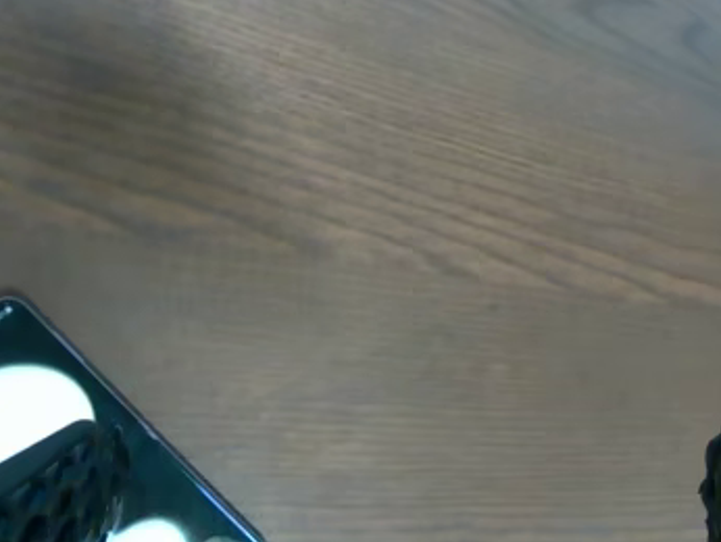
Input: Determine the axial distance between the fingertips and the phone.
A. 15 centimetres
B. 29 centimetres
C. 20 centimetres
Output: A
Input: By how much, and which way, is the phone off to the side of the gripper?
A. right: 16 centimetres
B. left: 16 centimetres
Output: B
